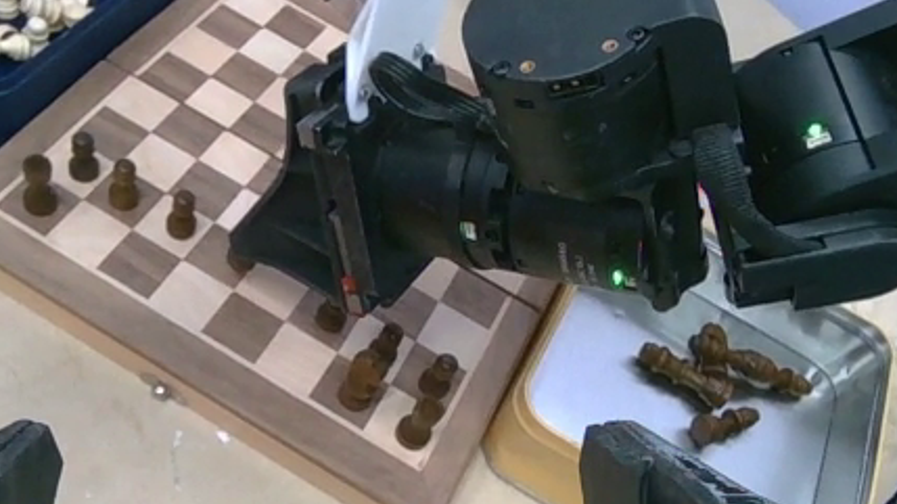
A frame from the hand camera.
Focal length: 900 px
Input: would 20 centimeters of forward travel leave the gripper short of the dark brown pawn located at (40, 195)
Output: yep
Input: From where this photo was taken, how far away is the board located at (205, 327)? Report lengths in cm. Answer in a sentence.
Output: From where the picture was taken, the board located at (205, 327) is about 43.9 centimeters away.
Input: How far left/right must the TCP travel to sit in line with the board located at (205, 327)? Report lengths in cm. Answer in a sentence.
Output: To be in line with the board located at (205, 327), the fingertips should slide 7.6 centimeters left.
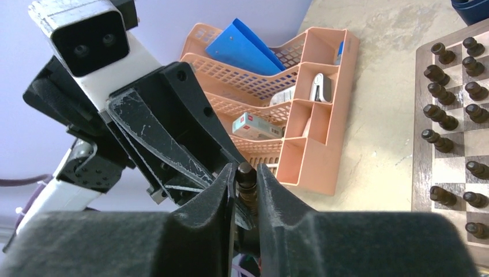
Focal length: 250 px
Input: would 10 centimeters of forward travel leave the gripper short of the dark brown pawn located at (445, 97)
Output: yep
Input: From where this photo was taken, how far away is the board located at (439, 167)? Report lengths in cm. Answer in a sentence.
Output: From where the picture was taken, the board located at (439, 167) is about 29.8 centimeters away.
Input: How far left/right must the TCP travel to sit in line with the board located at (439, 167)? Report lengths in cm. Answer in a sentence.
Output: To be in line with the board located at (439, 167), the fingertips should slide 23.0 centimeters right.
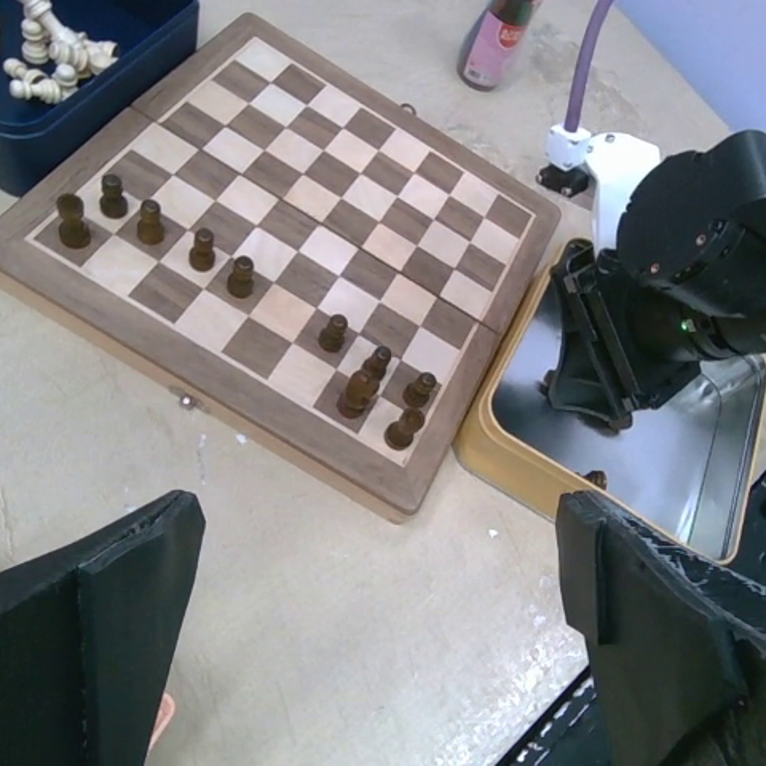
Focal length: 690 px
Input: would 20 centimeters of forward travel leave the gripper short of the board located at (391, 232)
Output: yep
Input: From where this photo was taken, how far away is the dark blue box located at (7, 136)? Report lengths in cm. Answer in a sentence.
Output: From where the picture was taken, the dark blue box located at (7, 136) is about 37.4 centimeters away.
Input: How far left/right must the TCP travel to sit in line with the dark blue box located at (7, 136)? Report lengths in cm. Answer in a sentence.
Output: To be in line with the dark blue box located at (7, 136), the fingertips should slide 22.1 centimeters left.
